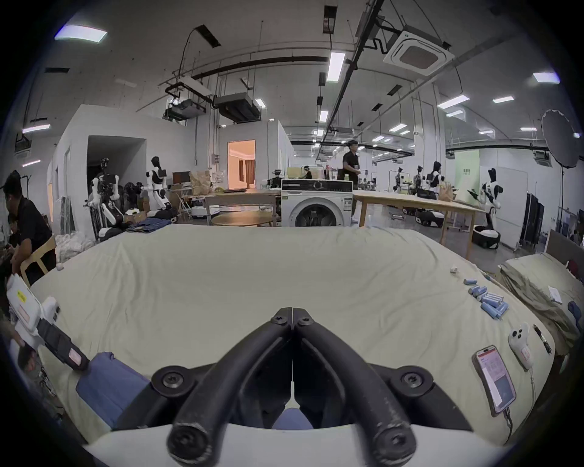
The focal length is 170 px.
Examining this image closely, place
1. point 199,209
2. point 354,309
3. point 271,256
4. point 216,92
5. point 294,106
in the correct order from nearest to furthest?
1. point 354,309
2. point 271,256
3. point 199,209
4. point 216,92
5. point 294,106

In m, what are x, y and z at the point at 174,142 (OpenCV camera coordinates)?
(-3.819, -2.976, 4.264)

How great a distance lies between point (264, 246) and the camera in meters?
0.703

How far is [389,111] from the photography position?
5.617 meters

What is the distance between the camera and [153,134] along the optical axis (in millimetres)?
3396

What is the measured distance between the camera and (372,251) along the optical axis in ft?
2.077

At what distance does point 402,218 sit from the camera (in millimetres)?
3830

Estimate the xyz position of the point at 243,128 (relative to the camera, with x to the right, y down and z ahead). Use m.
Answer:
(-1.786, -3.880, 5.470)

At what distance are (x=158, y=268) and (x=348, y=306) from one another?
0.590 meters

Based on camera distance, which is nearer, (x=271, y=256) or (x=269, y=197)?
(x=271, y=256)

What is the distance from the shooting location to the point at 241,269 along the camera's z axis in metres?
0.515

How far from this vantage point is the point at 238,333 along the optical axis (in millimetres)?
279

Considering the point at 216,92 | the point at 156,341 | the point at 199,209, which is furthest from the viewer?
the point at 216,92

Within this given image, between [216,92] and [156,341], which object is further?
[216,92]

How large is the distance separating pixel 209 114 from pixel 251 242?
641.8 cm

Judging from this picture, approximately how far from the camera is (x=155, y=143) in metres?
3.550

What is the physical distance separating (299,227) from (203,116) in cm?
641.2

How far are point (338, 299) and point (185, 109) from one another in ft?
20.805

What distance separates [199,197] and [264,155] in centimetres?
499.4

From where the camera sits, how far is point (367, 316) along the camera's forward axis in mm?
318

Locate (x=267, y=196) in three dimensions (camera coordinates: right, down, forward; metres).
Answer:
(-0.221, -0.333, 1.533)

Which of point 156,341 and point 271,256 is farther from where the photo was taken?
point 271,256

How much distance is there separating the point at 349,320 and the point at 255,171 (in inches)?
249.50
